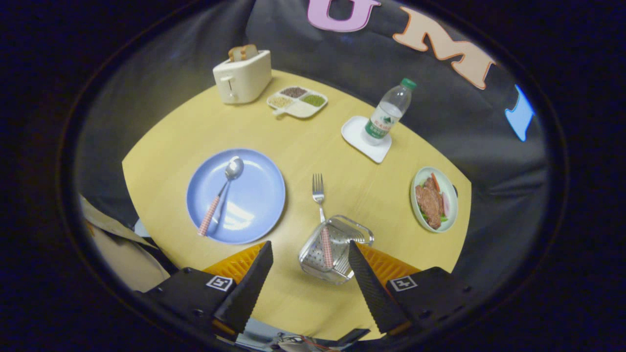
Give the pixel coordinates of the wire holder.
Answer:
(334, 248)

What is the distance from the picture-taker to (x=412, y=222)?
1.091ft

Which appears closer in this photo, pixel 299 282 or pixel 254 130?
pixel 299 282

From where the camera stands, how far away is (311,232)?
29.7 cm

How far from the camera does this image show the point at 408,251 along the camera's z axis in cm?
29.9

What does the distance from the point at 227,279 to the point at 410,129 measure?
715 millimetres

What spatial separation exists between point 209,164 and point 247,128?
15.9cm

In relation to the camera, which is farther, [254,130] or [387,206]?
[254,130]

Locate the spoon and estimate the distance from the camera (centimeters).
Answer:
(234, 169), 31.6 centimeters

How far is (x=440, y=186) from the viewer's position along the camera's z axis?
0.380m

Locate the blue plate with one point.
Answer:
(254, 195)

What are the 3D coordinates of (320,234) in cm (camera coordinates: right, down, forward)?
(0.7, 10.7, 27.3)

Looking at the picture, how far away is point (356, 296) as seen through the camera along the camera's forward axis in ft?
0.792

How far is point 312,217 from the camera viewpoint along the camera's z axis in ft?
1.021

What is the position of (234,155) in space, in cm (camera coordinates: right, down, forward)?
(-18.3, -6.8, 32.3)

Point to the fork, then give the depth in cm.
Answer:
(319, 199), 32.2 cm

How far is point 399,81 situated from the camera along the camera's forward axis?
0.397 m

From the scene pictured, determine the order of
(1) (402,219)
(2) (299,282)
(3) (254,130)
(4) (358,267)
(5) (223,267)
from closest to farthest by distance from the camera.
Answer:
1. (5) (223,267)
2. (4) (358,267)
3. (2) (299,282)
4. (1) (402,219)
5. (3) (254,130)

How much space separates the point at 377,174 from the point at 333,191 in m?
0.129

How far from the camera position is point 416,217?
34.0 centimetres

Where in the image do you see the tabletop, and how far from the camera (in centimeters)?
(303, 147), 38.1 centimeters

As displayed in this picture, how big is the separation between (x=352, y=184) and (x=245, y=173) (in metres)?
0.238
